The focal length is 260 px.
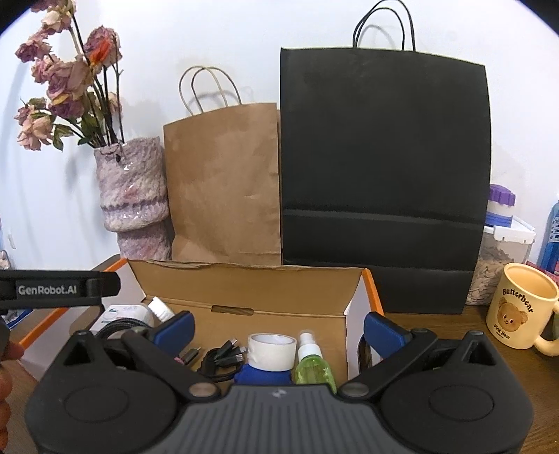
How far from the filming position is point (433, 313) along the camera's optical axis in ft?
0.982

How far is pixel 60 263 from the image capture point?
707 mm

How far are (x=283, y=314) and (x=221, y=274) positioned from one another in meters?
0.093

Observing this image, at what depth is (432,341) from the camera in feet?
0.252

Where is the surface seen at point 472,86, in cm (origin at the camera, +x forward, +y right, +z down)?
(18.6, 21.5, -18.6)

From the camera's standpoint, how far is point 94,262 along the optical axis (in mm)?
630

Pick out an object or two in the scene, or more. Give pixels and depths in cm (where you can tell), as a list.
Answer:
- cream bear mug [521, 311]
- black paper bag [384, 175]: 26.1 cm
- green spray bottle [312, 363]: 21.5 cm

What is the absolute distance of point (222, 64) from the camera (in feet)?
1.130

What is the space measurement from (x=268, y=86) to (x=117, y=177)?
0.277 metres

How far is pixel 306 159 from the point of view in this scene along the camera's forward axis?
0.912 ft

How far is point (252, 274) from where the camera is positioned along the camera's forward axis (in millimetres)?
308

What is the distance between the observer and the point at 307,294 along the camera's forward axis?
30.5 cm

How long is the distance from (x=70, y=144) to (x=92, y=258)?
343 millimetres

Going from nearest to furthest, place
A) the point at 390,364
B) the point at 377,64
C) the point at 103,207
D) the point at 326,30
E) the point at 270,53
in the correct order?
1. the point at 390,364
2. the point at 377,64
3. the point at 326,30
4. the point at 270,53
5. the point at 103,207

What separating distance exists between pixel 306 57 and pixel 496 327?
1.303 ft

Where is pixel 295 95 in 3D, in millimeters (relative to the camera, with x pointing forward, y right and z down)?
(253, 17, -176)

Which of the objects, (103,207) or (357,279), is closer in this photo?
(357,279)

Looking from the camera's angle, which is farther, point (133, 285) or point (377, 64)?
point (133, 285)
